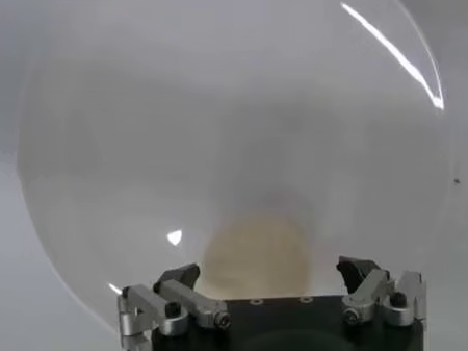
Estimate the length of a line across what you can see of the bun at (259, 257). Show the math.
Physical span ≈ 8.3 cm
Endpoints: (203, 257), (309, 257)
Span in the image = 309 - 203 = 106 px
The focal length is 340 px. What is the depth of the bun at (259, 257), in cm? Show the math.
Distance = focal length × physical span / span in the image = 340 × 8.3 / 106 = 26.6 cm
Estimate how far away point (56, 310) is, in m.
0.25
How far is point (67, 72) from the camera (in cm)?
23.8
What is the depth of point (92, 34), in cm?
23.9
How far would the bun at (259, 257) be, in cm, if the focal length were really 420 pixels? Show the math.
Distance = focal length × physical span / span in the image = 420 × 8.3 / 106 = 32.9 cm
